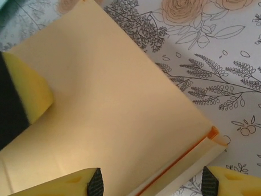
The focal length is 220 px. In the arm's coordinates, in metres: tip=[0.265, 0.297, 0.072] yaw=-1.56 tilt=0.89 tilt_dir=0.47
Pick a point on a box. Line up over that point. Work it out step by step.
Box: at (109, 99)
Going straight down, the gripper lands at: (172, 176)
Gap right in the picture ≈ -0.032 m
Gap up in the picture ≈ 0.042 m
Picture right, in the arm's axes = (cos(yaw), sin(yaw)) = (cos(-1.56), sin(-1.56)) = (0.011, -1.000)
Picture up, in the arm's axes = (-sin(yaw), cos(yaw)) = (1.000, 0.011)
Move = gap right × picture right + gap up × picture up = -0.032 × (0.011, -1.000) + 0.042 × (1.000, 0.011) = (0.042, 0.032) m
Target = tip + move = (0.265, 0.297) + (0.042, 0.032) = (0.307, 0.329) m
Distance to move = √(0.042² + 0.032²) = 0.053 m
Lined up before the move (within 0.02 m)? 0.053 ≥ 0.02, so no
